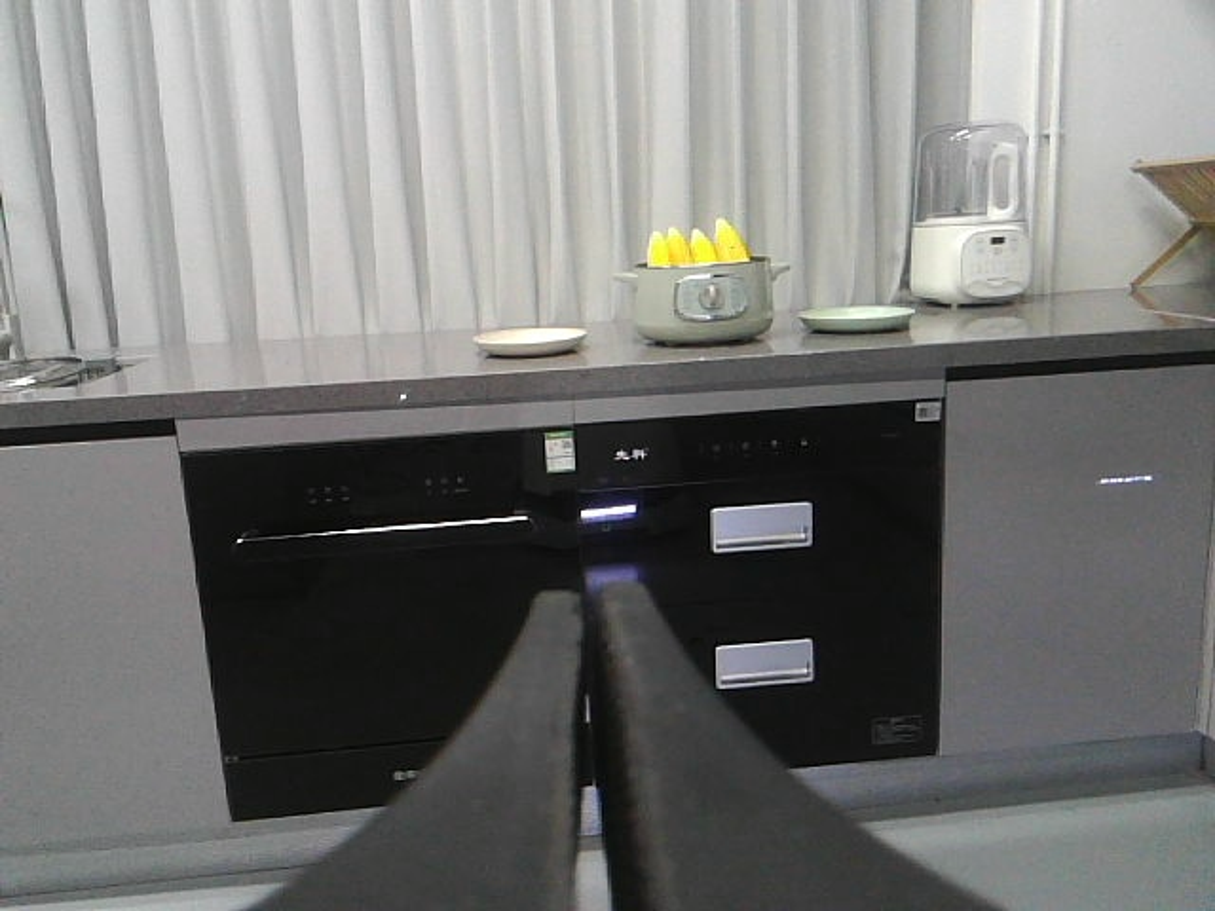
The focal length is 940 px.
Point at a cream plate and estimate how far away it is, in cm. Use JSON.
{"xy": [542, 340], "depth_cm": 165.2}
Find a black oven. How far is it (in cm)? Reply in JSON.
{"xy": [373, 570], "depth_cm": 145.0}
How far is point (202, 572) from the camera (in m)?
1.428
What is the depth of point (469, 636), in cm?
148.9
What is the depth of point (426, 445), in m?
1.416
